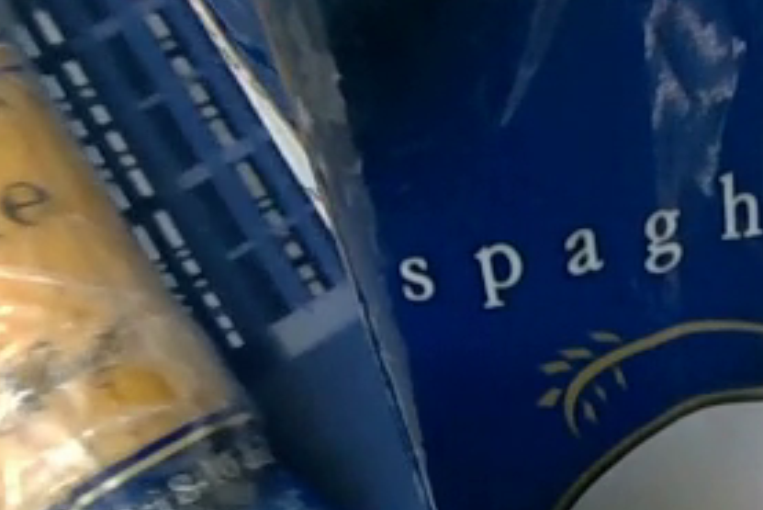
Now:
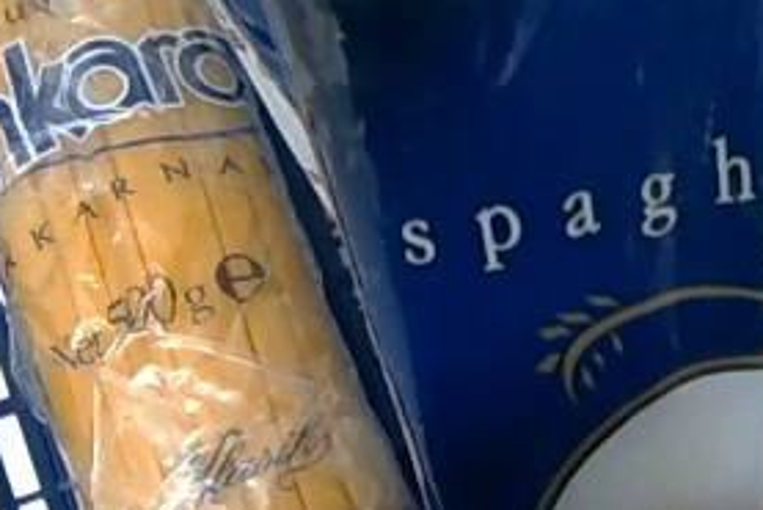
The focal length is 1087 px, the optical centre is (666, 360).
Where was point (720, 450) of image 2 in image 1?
moved
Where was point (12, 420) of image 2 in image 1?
out of view
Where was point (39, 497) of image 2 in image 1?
out of view
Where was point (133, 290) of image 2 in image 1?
out of view
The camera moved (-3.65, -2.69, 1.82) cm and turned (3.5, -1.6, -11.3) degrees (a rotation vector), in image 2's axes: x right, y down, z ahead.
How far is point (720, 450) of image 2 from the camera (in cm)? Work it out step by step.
In image 1: it moved, so can't triangulate
Depth ~ 8.3 cm
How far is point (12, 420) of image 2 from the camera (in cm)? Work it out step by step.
In image 1: out of view, so can't triangulate
Depth ~ 23.9 cm
